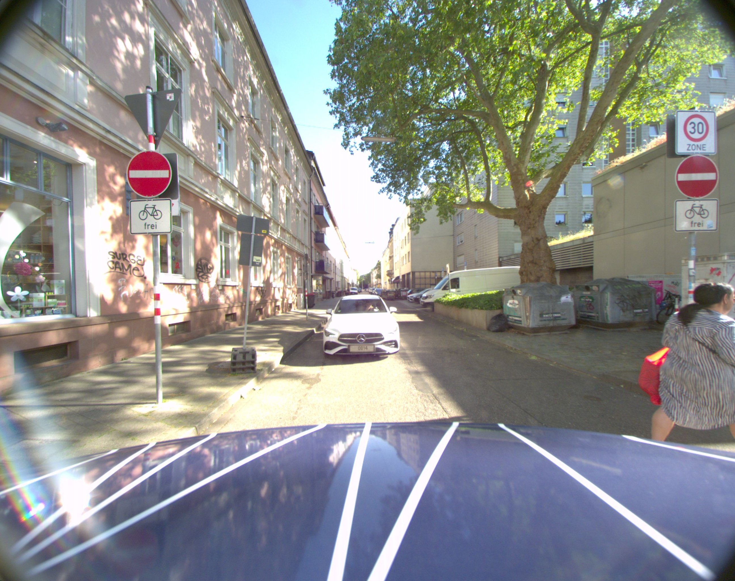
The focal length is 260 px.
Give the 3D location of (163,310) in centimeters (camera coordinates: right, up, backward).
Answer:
(-488, -41, -612)

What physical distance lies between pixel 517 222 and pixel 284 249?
12909 mm

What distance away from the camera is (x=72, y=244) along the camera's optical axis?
4.33 m

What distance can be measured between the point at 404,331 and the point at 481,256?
2102cm

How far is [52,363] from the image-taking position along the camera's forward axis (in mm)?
4152

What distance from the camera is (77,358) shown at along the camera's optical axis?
422 centimetres

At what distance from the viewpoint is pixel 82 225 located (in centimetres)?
436

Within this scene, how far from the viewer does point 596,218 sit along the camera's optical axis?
46.2 ft

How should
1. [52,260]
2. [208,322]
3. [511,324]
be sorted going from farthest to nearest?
1. [511,324]
2. [208,322]
3. [52,260]

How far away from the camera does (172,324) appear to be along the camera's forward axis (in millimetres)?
6326

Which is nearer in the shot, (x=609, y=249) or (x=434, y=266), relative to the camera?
(x=609, y=249)

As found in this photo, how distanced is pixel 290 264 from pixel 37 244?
489 inches

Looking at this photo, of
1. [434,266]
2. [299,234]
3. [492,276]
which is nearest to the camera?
[492,276]

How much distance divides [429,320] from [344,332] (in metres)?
8.66

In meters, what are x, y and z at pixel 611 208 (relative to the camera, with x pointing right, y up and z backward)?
(12.43, 4.32, -13.20)

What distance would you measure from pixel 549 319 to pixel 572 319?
705 mm

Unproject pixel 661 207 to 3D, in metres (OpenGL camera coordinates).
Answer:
(12.40, 3.63, -10.95)

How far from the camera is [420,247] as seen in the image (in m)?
36.0

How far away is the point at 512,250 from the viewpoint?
78.9 ft

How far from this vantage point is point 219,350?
6.61m

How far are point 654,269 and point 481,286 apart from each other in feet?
24.6

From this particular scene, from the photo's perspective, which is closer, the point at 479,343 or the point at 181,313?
the point at 181,313

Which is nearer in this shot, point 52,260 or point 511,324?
point 52,260
